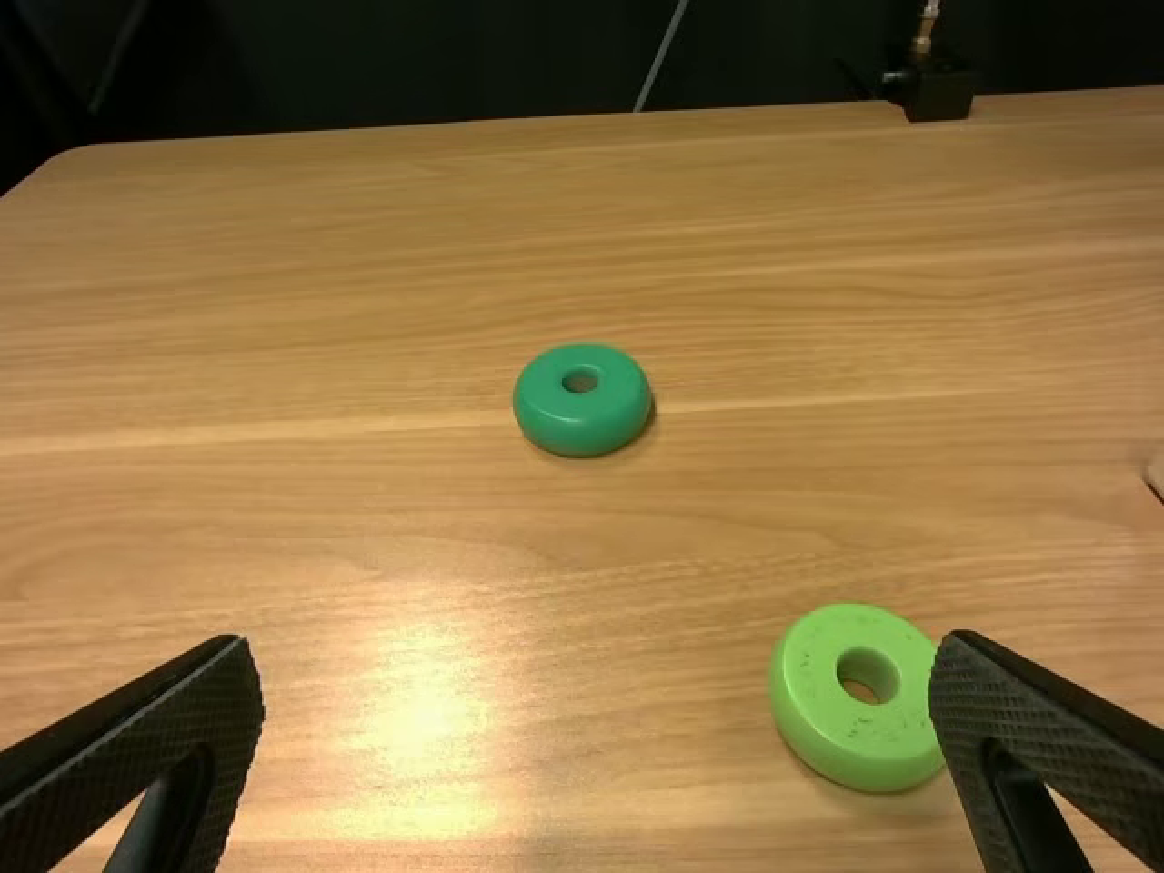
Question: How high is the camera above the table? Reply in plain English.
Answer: The camera is at 8.2 inches.

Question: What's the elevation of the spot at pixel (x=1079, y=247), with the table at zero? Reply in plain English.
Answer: It's 0.0 inches up.

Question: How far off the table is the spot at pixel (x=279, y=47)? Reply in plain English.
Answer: It's 2.0 inches up.

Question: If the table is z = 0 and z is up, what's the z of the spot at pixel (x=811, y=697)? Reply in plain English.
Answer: Its height is 0.8 inches.

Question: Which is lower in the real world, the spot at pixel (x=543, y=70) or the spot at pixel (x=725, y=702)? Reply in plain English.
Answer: It's the spot at pixel (x=725, y=702).

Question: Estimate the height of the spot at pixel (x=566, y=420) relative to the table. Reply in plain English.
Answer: It's 0.7 inches up.

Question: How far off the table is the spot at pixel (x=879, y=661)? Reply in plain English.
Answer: It's 0.7 inches up.

